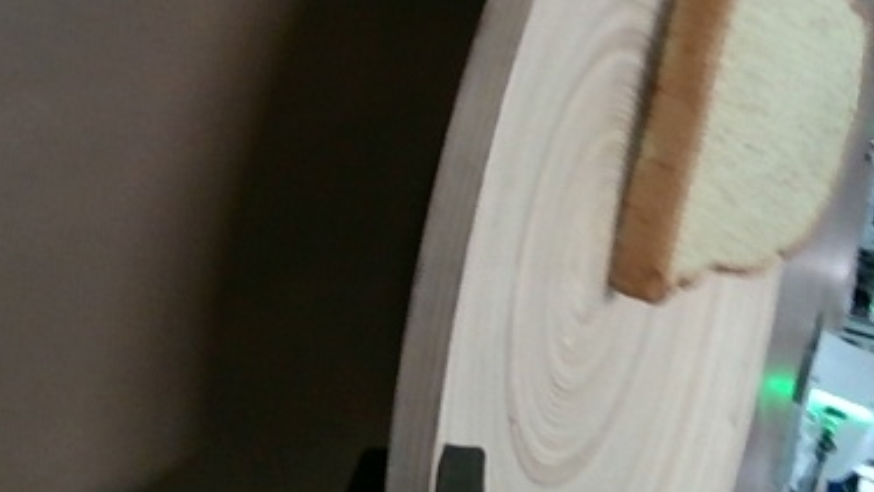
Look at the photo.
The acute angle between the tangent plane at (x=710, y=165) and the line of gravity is 76°.
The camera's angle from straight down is 62°.
